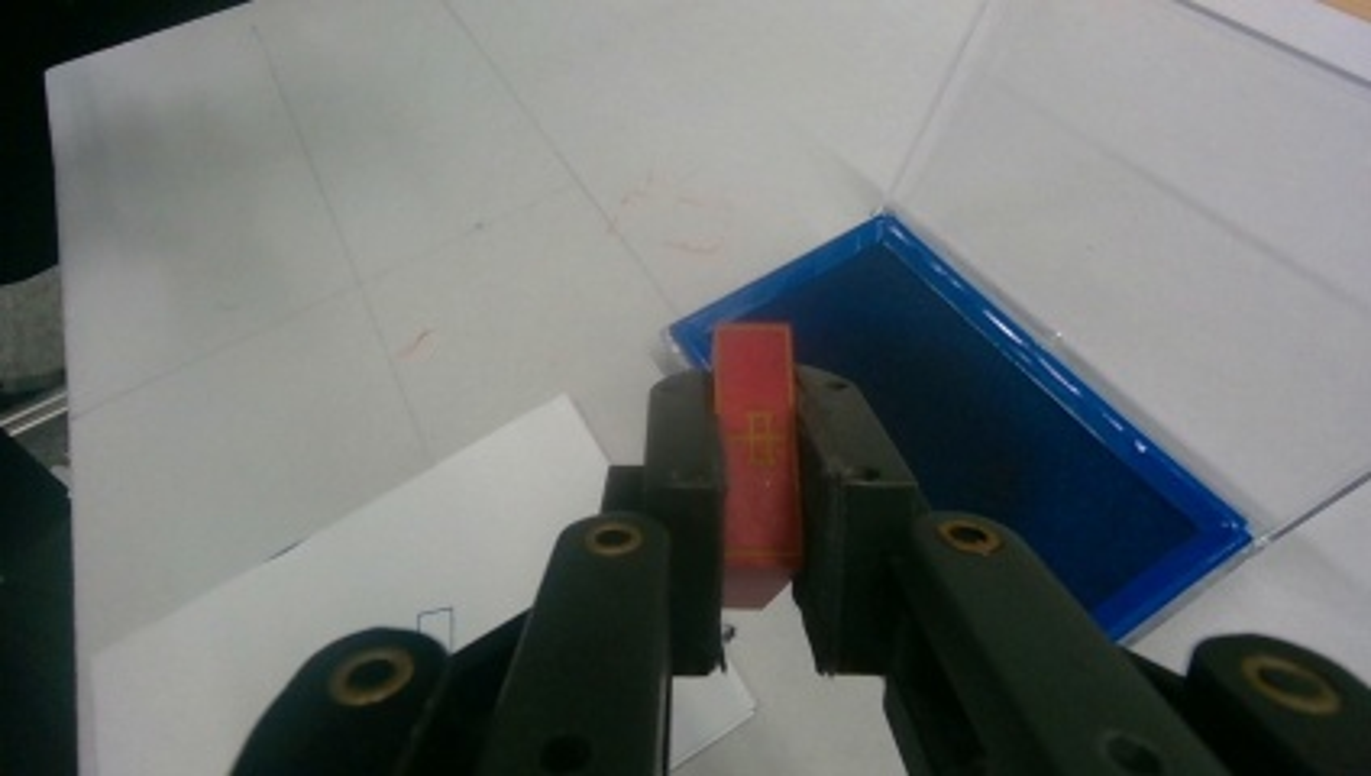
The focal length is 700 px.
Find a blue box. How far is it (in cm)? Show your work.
Location: (987, 438)
Endpoints: (767, 274), (1219, 565)
Apparent span = sqrt((1219 - 767)**2 + (565 - 274)**2) = 538 px
Actual span ~ 13.5 cm
Depth = focal length * actual span / apparent span = 700 * 13.5 / 538 = 17.6 cm
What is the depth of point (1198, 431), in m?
0.192
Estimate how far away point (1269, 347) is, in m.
0.204
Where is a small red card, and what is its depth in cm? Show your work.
Location: (755, 438)
Endpoints: (753, 325), (761, 606)
Apparent span = sqrt((761 - 753)**2 + (606 - 325)**2) = 281 px
Actual span ~ 4.1 cm
Depth = focal length * actual span / apparent span = 700 * 4.1 / 281 = 10.2 cm
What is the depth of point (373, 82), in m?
0.331
